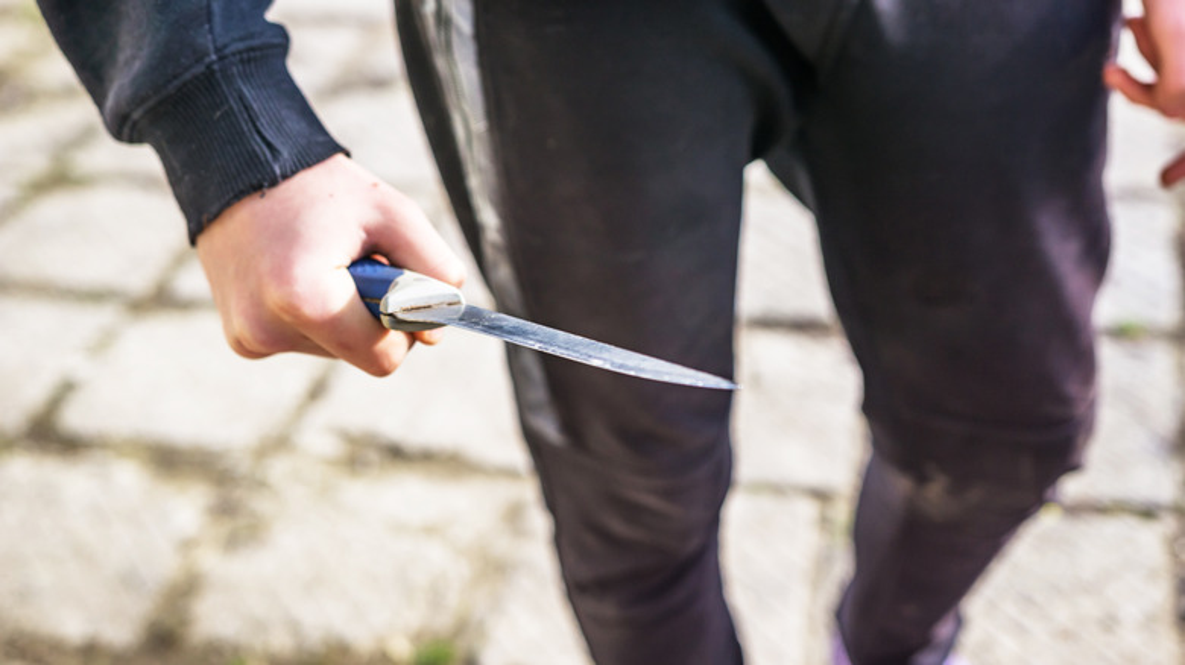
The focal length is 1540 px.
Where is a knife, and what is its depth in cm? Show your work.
Pixel: (450, 307)
Edge pixels: (350, 274), (733, 389)
Size in pixels = sqrt((733 - 350)^2 + (389 - 274)^2) = 400 px
Real size: about 15.7 cm
Depth = focal length * real size / size in pixels = 1540 * 15.7 / 400 = 60.4 cm
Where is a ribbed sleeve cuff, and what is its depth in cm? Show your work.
Pixel: (233, 134)
Edge pixels: (164, 169), (303, 96)
Size in pixels = sqrt((303 - 164)^2 + (169 - 96)^2) = 157 px
Real size: about 6.7 cm
Depth = focal length * real size / size in pixels = 1540 * 6.7 / 157 = 65.7 cm
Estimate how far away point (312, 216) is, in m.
0.632
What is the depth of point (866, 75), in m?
0.694
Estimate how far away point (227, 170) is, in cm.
64.9
